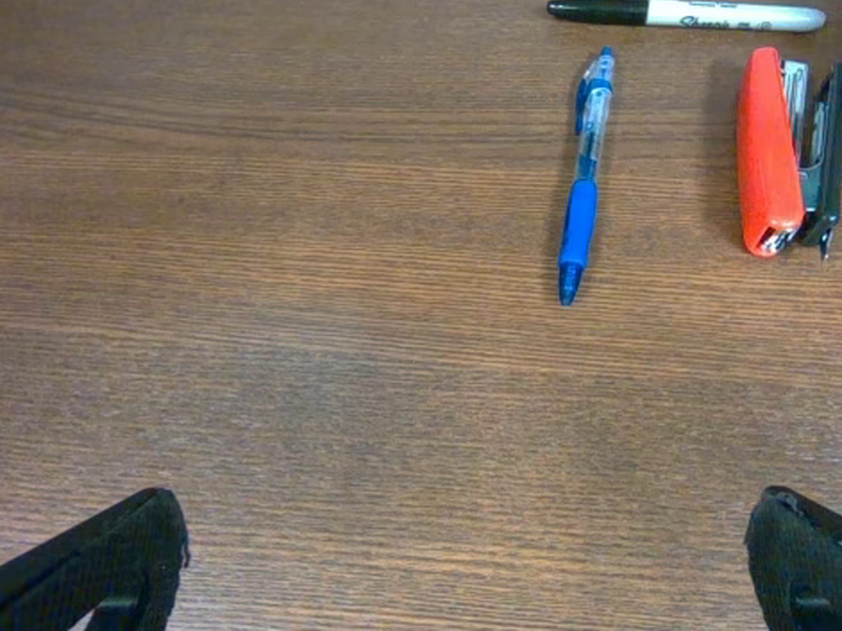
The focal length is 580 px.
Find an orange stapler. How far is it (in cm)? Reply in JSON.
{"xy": [787, 177], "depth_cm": 22.4}
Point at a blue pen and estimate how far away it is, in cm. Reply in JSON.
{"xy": [592, 97], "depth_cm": 26.7}
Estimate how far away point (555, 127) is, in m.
0.271
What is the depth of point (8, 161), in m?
0.281
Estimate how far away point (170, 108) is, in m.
0.292
